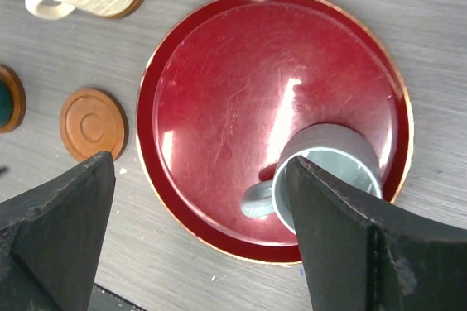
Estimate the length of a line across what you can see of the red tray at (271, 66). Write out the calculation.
True size ~ 30.2 cm
Edges: (158, 194), (383, 47)
Size in the image = sqrt((383 - 158)**2 + (194 - 47)**2) = 269 px
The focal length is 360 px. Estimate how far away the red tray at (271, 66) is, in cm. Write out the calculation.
Distance = focal length * true size / size in the image = 360 * 30.2 / 269 = 40.4 cm
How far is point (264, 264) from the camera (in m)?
0.407
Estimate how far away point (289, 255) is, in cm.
40.5
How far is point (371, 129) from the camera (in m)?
0.368
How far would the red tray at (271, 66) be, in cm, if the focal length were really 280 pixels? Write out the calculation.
Distance = focal length * true size / size in the image = 280 * 30.2 / 269 = 31.4 cm
